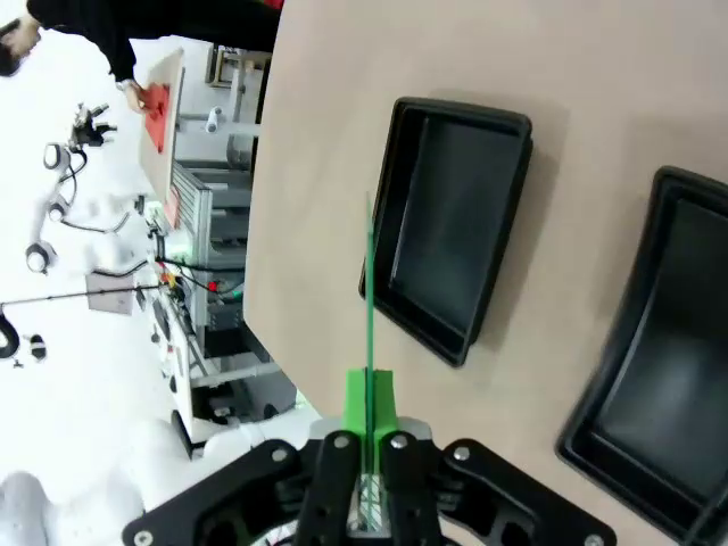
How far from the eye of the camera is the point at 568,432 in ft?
0.741

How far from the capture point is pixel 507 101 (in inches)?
10.89

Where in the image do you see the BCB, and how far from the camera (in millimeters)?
[448,228], 336 millimeters

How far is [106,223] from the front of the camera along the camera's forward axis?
1.991 metres

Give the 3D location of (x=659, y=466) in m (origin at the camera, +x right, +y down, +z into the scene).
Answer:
(0.191, 0.118, 0.195)

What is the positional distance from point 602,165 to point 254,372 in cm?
202.0

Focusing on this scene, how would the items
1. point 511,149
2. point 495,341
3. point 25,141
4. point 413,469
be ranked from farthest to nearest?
1. point 25,141
2. point 495,341
3. point 511,149
4. point 413,469

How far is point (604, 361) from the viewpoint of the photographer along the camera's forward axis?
0.676ft

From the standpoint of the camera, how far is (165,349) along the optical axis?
2056mm

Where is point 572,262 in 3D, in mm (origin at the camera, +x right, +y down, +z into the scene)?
(141, -14, 251)

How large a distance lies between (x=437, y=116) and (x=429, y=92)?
0.038 m

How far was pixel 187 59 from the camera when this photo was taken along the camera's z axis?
2441 millimetres

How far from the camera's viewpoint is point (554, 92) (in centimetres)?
24.4

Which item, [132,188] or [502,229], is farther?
[132,188]

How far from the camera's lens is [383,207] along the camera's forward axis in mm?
362

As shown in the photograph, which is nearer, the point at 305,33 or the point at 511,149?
the point at 511,149

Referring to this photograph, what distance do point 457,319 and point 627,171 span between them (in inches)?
7.11

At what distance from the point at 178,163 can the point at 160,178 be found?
646mm
